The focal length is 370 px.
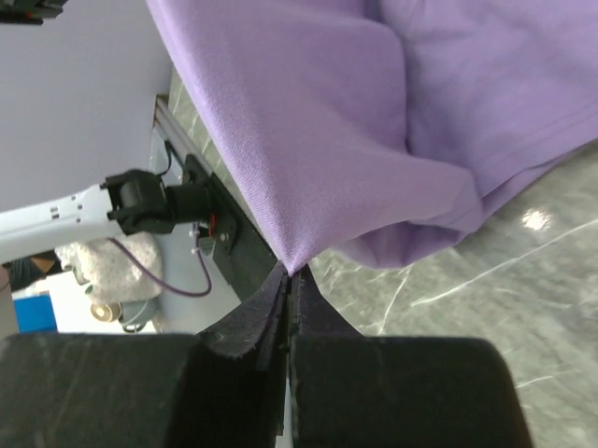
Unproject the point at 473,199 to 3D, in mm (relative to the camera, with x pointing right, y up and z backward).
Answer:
(104, 14, -227)

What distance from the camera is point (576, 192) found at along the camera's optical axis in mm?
213

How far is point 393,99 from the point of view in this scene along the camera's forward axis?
266 millimetres

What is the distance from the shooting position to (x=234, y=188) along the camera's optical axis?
0.542m

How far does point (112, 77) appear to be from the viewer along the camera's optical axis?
0.674m

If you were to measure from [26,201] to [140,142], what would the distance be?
250mm

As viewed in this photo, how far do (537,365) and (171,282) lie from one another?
74.5 centimetres

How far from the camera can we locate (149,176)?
52.1 cm

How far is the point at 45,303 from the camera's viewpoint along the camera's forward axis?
2.468 m

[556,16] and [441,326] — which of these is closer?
[556,16]

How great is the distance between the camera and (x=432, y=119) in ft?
0.896

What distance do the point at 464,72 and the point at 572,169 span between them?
0.307 ft

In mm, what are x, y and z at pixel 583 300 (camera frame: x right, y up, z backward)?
(166, -47, -218)

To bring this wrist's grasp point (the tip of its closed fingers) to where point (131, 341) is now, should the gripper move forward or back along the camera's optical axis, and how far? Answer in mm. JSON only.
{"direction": "back", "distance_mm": 116}

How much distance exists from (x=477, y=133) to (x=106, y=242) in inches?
30.56

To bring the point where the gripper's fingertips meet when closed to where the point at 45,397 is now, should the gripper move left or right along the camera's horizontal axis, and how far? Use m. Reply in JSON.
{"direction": "left", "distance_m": 0.016}

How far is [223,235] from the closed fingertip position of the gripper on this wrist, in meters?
0.436

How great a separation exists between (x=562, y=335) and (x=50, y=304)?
299.0cm

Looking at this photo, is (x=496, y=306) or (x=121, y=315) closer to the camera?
(x=496, y=306)

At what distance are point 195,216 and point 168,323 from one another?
43.1cm

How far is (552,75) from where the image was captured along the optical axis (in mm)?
215

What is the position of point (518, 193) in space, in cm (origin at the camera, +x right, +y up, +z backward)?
(13.8, 1.9, -23.8)

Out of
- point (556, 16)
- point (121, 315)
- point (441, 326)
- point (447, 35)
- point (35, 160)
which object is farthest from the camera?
point (121, 315)

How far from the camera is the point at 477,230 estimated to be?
10.35 inches

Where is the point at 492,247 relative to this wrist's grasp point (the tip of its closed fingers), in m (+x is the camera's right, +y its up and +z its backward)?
(0.136, 0.001, -0.107)

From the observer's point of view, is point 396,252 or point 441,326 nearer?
point 396,252

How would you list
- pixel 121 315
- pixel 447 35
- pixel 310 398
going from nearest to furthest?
pixel 310 398 → pixel 447 35 → pixel 121 315
